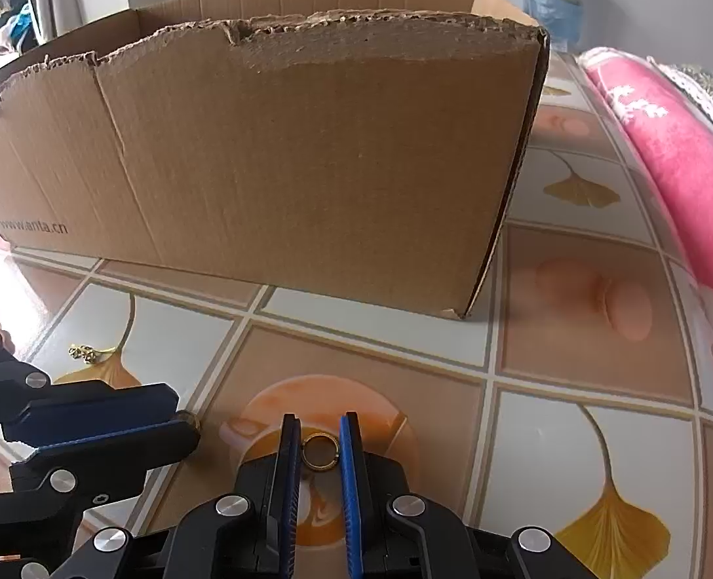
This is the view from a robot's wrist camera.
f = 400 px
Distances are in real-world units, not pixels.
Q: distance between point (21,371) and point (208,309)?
8.0 cm.

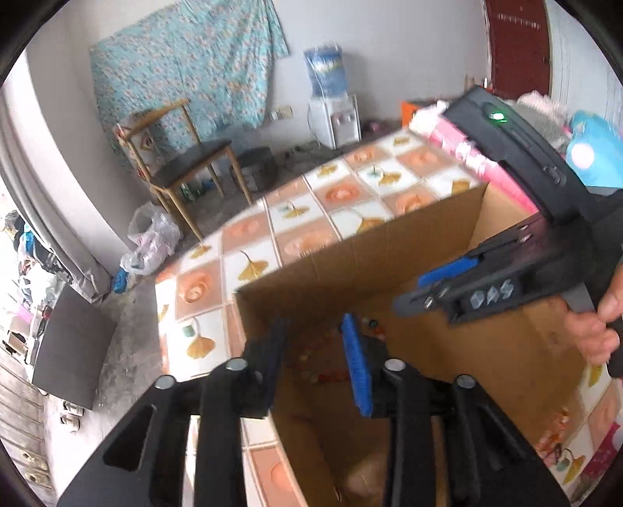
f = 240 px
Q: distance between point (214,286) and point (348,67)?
166.7 cm.

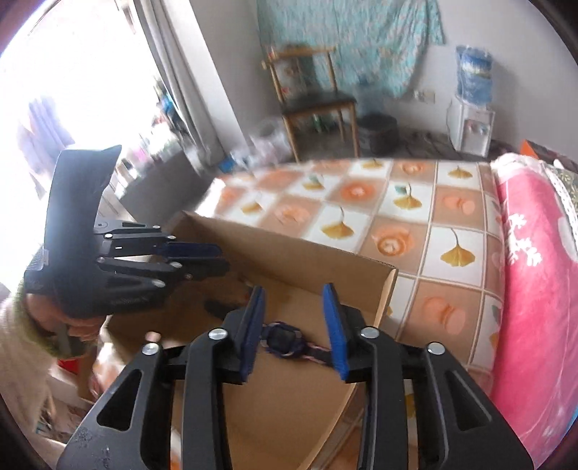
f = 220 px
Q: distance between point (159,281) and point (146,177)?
132.9 cm.

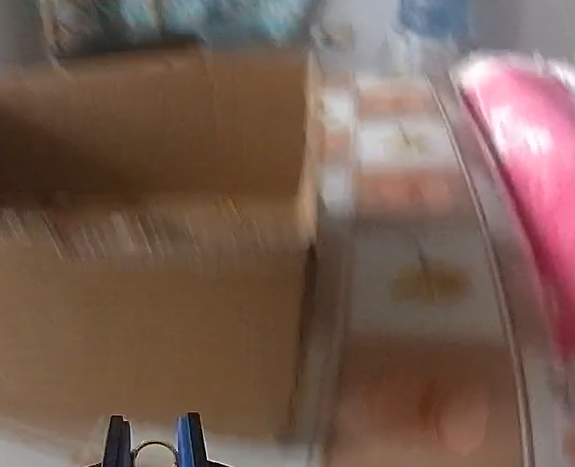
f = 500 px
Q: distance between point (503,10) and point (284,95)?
166.5 cm.

